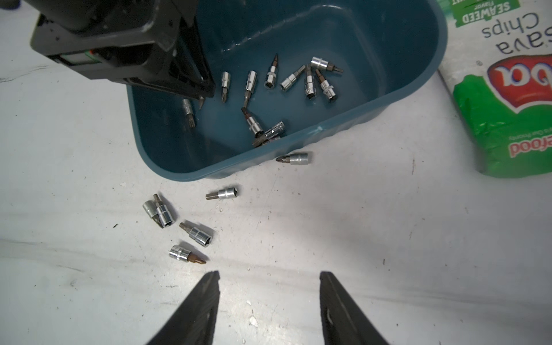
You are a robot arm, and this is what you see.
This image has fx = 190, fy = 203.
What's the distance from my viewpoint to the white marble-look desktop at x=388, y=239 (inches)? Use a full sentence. Along the camera's viewing axis, the white marble-look desktop at x=388, y=239 is 6.8 inches out.
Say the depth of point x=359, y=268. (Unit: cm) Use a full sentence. The range from the camera to point x=359, y=268 is 17.3 centimetres.
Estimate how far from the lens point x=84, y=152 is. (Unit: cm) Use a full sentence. Point x=84, y=152 sits 24.9 centimetres from the camera.
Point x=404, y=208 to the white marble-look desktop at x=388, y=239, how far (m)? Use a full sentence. Measured in 3D, the distance from point x=404, y=208 to the white marble-look desktop at x=388, y=239 is 0.030 metres.
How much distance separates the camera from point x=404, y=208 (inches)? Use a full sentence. In this image, the depth of point x=404, y=208 is roughly 6.9 inches.
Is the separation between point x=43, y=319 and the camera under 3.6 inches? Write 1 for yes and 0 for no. 0
